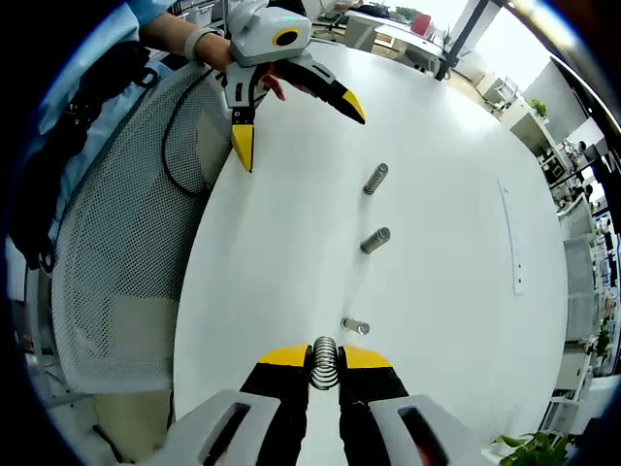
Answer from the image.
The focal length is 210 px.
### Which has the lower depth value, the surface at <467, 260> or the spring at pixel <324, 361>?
spring at pixel <324, 361>

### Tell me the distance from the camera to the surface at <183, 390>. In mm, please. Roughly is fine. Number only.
174

